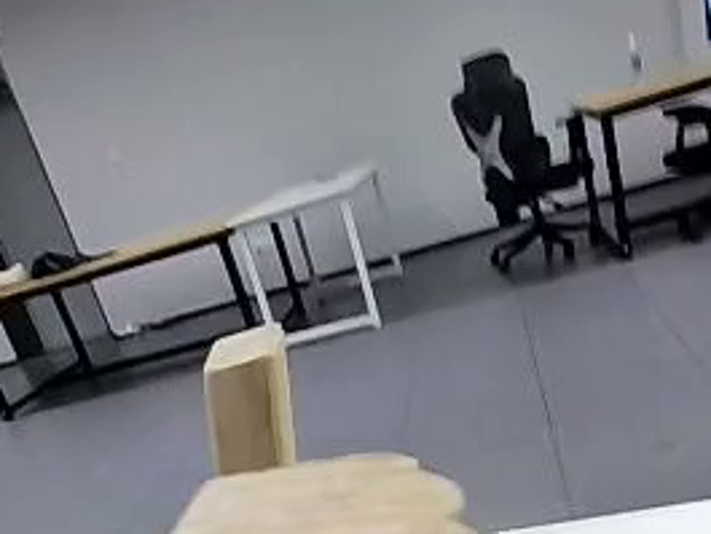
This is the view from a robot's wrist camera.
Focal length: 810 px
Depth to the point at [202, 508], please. Roughly 0.076 m
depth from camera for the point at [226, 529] Roughly 0.068 m
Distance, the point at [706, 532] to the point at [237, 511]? Roughly 0.402 m
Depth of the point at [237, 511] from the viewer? Roughly 0.074 m
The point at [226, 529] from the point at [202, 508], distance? Roughly 0.009 m
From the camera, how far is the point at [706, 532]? Roughly 0.407 m
